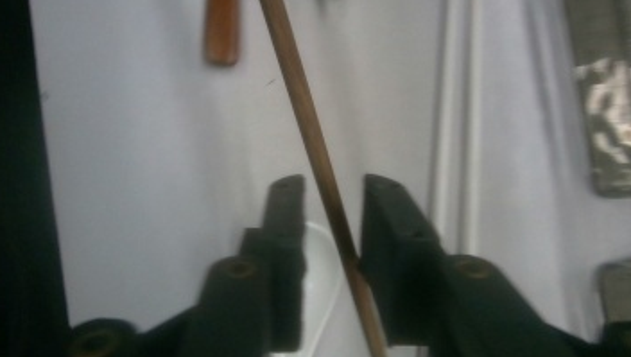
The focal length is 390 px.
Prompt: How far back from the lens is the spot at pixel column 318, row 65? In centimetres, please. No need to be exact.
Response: Looks like 19 cm.

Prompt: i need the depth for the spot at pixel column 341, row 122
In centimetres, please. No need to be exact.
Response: That's 19 cm.

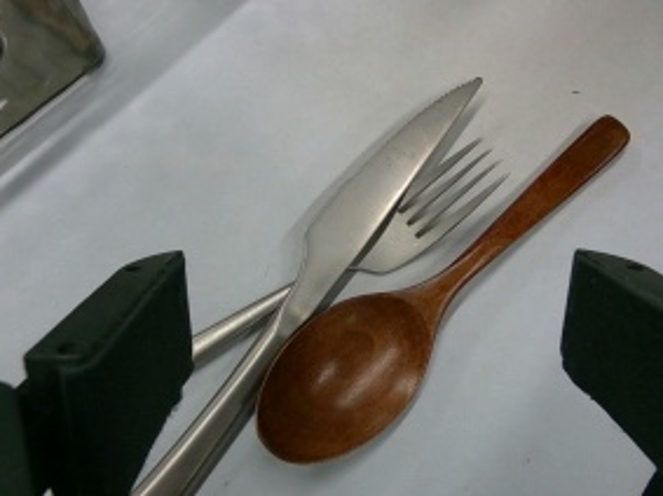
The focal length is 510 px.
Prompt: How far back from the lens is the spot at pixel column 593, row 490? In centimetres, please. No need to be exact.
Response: Looks like 17 cm.

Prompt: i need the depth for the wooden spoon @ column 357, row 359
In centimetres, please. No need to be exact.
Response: That's 17 cm.

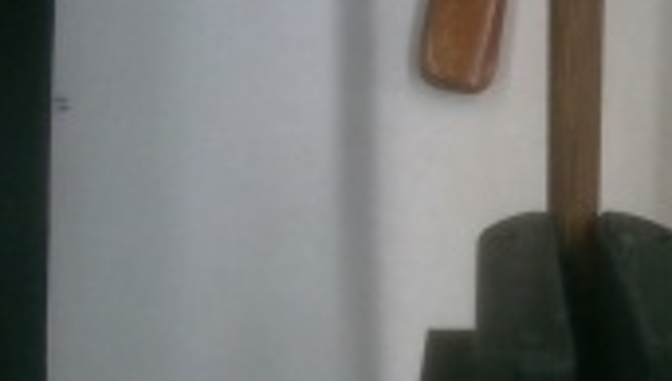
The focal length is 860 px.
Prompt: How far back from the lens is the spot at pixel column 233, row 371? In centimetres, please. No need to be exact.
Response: Looks like 17 cm.

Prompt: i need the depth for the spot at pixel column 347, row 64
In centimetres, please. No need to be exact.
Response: That's 18 cm.

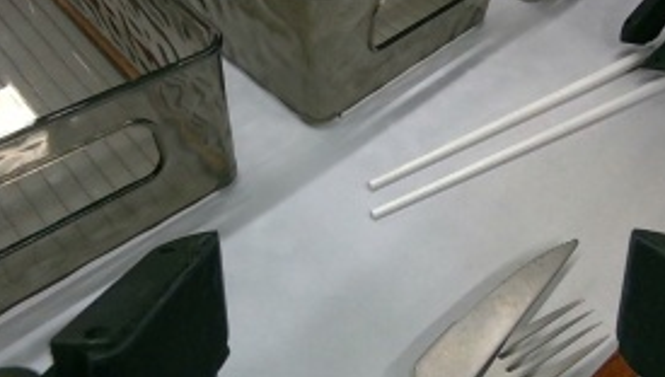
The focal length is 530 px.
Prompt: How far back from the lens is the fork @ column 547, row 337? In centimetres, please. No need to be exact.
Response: Looks like 21 cm.

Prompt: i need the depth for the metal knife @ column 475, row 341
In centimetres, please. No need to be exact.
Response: That's 20 cm.

